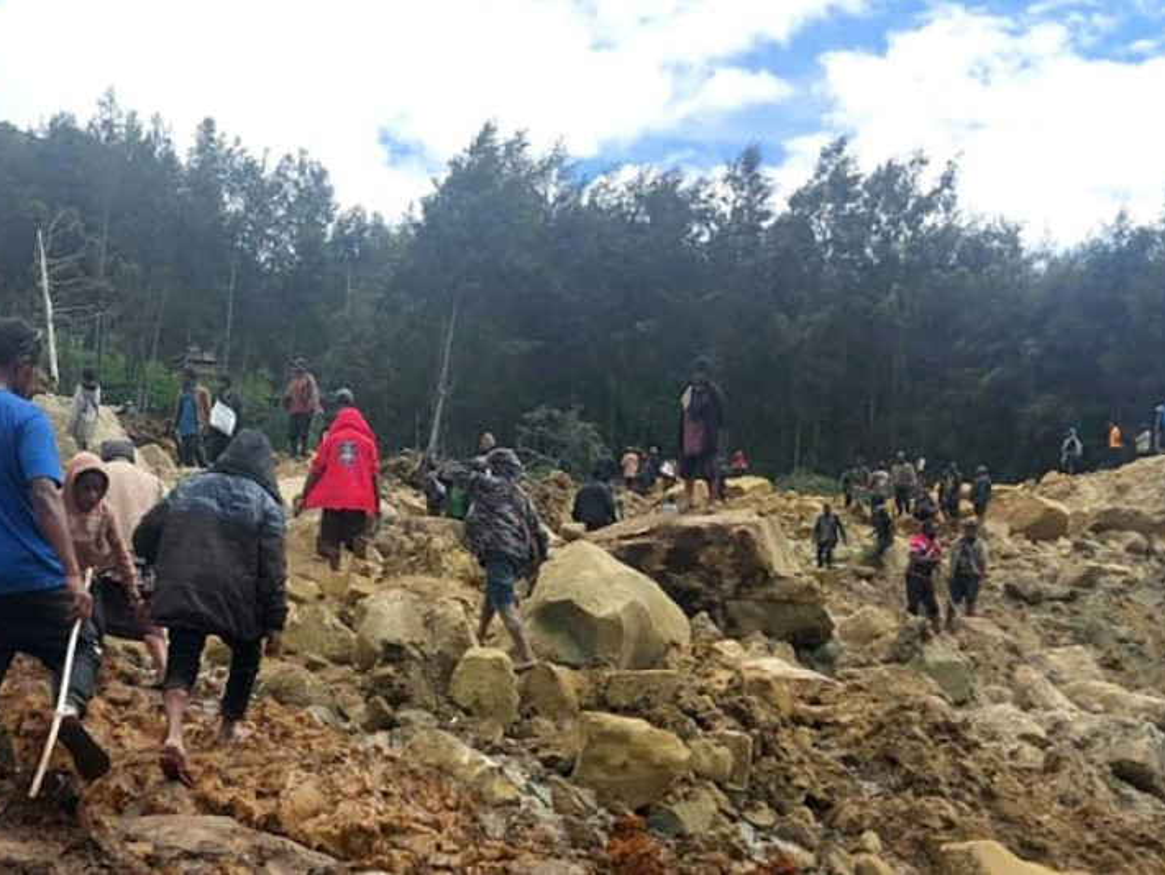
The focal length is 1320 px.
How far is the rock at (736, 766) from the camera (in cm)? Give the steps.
Edges: (723, 729), (745, 787)
True span ≈ 31.5 cm
Apparent span = √((745 − 723)² + (787 − 729)²) = 62 px
Distance = focal length × true span / apparent span = 1320 × 31.5 / 62 = 670.6 cm
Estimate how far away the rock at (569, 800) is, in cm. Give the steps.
Edges: (549, 793), (597, 806)
True span ≈ 21.6 cm
Apparent span = √((597 − 549)² + (806 − 793)²) = 50 px
Distance = focal length × true span / apparent span = 1320 × 21.6 / 50 = 570.2 cm
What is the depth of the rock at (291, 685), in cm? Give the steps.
Edges: (257, 688), (334, 700)
True span ≈ 37.9 cm
Apparent span = √((334 − 257)² + (700 − 688)²) = 78 px
Distance = focal length × true span / apparent span = 1320 × 37.9 / 78 = 641.4 cm
